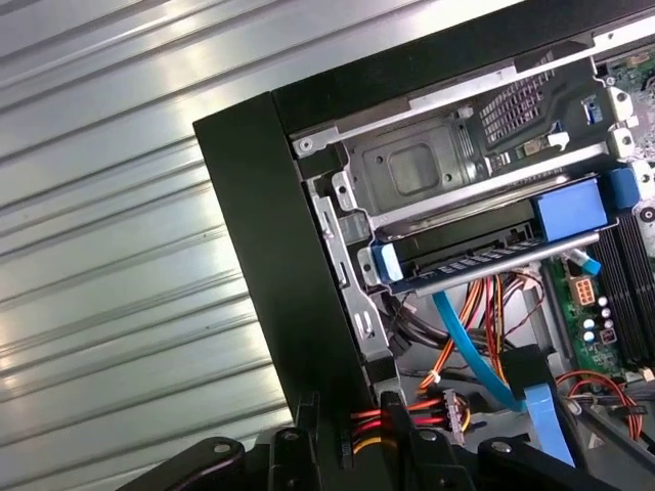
The distance from the camera to the disk located at column 467, row 248 is 18.5 cm.
The direct distance between the disk located at column 467, row 248 and the black case wall located at column 266, row 256 works out to 9.1 cm.
The distance from the camera to pixel column 97, row 258 is 36.0 cm.
The black case wall located at column 266, row 256 lies at roughly 17.1 cm from the camera.
The camera is separated from pixel column 250, row 15 by 33.6 cm.
